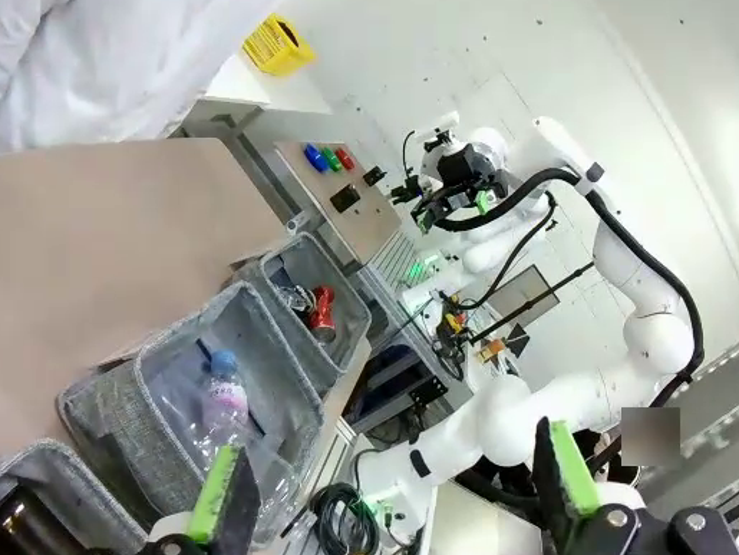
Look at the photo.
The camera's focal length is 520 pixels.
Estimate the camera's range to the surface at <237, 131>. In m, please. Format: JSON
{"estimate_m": 2.94}
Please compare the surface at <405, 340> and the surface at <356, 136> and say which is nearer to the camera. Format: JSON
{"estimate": "surface at <405, 340>"}
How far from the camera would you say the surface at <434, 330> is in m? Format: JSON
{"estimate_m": 2.01}
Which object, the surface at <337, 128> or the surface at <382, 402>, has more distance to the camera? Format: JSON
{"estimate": "surface at <337, 128>"}
